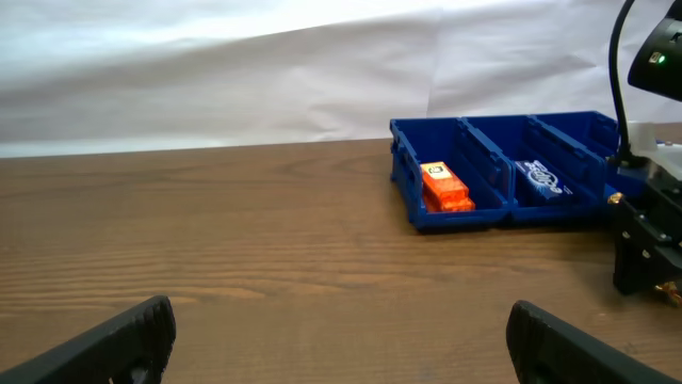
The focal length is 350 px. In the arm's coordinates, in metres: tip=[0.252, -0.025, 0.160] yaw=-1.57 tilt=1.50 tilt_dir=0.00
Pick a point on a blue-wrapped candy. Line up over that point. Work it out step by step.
Blue-wrapped candy: at (538, 175)
Where the gripper would land: below the image
Gap right in the image ≈ 0.221 m
Gap up in the image ≈ 0.308 m
Image right, in the arm's axes = (cos(yaw), sin(yaw)) = (cos(-1.57), sin(-1.57)) = (0.001, -1.000)
Image up, in the arm's axes = (-sin(yaw), cos(yaw)) = (1.000, 0.001)
Move = gap right * image right + gap up * image up = 0.221 * (0.001, -1.000) + 0.308 * (1.000, 0.001) = (0.308, -0.221) m
Goal = tip + move = (0.252, -0.025) + (0.308, -0.221) = (0.560, -0.246) m
Distance to move = sqrt(0.308^2 + (-0.221)^2) = 0.379 m
Lined up before the move (within 0.02 m)? 0.379 >= 0.02, so no
